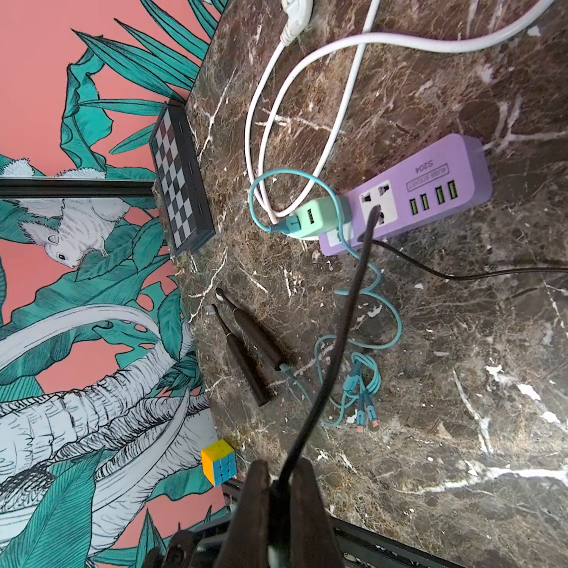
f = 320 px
Operator: the purple power strip how wide
A. 8.6 centimeters B. 14.2 centimeters C. 5.2 centimeters D. 3.1 centimeters
Robot: C
Operator: How far is the plug seen at [290, 32] to the purple power strip seen at [439, 182]?
A. 13.2 centimeters B. 24.8 centimeters C. 7.0 centimeters
Robot: B
Operator: what depth is the purple power strip at
A. 24.3 centimeters B. 49.9 centimeters
Robot: A
